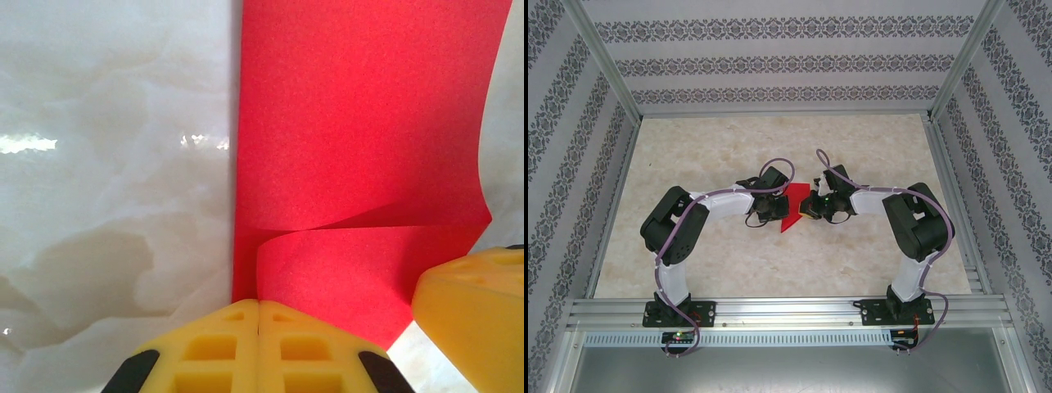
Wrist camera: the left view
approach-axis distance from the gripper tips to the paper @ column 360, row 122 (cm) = 2.6
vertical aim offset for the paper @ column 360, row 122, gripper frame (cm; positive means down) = -5.0
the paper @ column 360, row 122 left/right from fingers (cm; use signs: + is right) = +3.0
